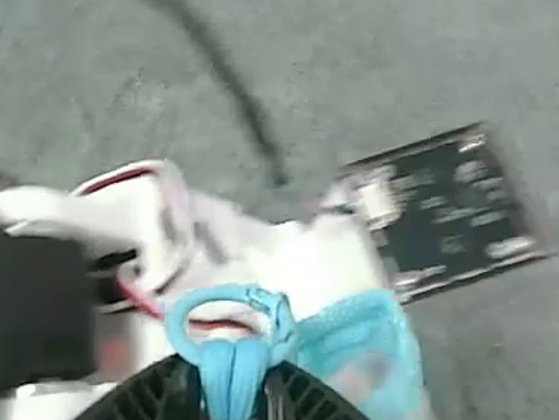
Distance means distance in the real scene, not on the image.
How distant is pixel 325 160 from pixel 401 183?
0.05m

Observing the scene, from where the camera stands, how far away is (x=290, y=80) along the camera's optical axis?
0.41 metres

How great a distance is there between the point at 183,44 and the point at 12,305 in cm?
23.1

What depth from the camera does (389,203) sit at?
0.39m

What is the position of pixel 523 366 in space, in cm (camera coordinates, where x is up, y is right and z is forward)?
(-8.7, 13.6, 37.5)

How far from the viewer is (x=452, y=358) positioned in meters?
0.37

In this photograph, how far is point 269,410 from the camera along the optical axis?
12.5cm

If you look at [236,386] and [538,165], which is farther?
[538,165]

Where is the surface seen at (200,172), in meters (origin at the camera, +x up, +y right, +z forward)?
(0.020, -0.043, 0.372)

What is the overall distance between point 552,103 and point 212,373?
1.281 ft

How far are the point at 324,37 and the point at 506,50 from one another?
0.13m

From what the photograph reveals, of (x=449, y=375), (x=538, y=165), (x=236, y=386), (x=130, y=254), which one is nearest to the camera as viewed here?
(x=236, y=386)

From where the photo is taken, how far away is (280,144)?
1.284ft

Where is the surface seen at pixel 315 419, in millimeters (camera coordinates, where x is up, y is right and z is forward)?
(-36, 6, 114)

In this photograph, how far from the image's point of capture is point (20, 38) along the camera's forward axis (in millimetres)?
379

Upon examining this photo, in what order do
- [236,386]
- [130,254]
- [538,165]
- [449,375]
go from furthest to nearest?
[538,165], [449,375], [130,254], [236,386]

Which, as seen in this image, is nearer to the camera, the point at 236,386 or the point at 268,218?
the point at 236,386

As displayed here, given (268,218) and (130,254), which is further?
(268,218)

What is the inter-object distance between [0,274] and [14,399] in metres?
0.04

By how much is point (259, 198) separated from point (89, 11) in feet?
0.47

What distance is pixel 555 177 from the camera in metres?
0.43

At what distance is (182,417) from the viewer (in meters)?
0.12

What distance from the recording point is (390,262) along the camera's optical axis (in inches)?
14.91
